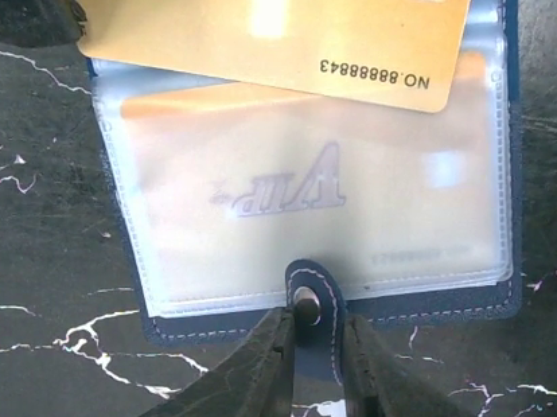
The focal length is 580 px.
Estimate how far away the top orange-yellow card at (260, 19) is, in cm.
13.1
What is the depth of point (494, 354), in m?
0.172
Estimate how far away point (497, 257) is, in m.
0.150
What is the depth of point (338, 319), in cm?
14.9
